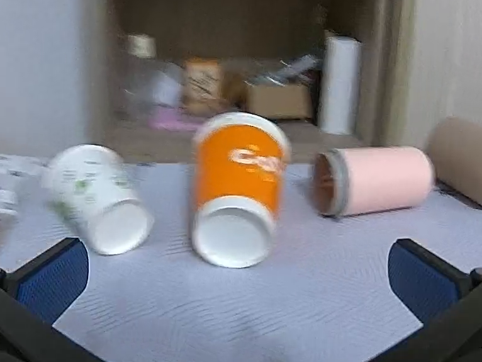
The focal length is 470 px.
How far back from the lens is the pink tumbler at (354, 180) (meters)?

0.406 meters

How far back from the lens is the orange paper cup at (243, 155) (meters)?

0.392 meters

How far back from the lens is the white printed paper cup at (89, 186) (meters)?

0.360 meters

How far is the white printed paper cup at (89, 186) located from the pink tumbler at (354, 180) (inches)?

8.9 inches

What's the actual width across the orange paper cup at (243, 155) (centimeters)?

7.1 centimeters

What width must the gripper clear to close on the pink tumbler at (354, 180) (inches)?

2.3 inches

